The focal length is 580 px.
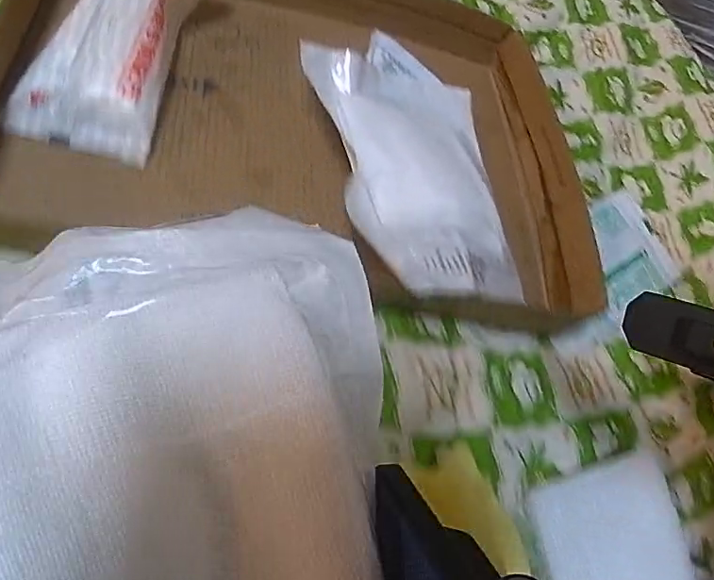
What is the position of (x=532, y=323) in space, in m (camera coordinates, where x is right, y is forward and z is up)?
(0.085, 0.268, -0.014)

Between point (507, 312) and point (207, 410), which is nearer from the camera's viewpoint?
point (207, 410)

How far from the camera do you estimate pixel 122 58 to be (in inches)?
9.06

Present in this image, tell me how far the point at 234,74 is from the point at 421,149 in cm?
10.2

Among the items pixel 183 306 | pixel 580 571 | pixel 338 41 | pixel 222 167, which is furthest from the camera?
pixel 338 41

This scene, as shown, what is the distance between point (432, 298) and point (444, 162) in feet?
0.252

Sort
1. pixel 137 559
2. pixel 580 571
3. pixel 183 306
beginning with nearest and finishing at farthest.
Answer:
pixel 137 559, pixel 183 306, pixel 580 571

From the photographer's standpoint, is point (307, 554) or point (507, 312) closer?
point (307, 554)

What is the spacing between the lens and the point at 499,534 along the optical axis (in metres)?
0.188

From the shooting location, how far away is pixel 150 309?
0.097 metres

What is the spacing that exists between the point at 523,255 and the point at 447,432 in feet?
0.393

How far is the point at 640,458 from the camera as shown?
242 mm

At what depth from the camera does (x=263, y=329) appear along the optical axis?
0.102m

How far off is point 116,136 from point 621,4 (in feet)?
1.347

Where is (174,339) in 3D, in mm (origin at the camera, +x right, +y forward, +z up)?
(-31, 96, -8)

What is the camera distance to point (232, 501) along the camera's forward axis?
89mm

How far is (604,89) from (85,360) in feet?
1.319

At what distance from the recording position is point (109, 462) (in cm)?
8.2

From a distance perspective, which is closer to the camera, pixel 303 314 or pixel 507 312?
pixel 303 314

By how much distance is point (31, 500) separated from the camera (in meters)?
0.074

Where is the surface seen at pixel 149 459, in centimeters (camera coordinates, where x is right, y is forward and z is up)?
(-3.2, 8.5, -2.7)

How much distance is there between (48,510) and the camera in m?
0.075

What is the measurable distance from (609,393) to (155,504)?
0.259 m
